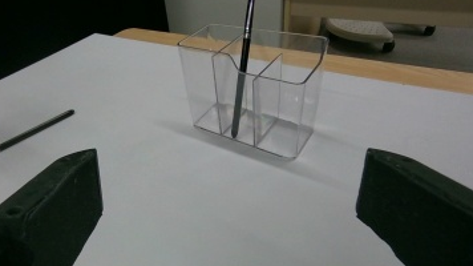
Measured across, the organizer at (269, 105) comes to 13.1 cm.
Of the organizer at (269, 105) and the pen at (67, 113), the one nearer the lens is the organizer.
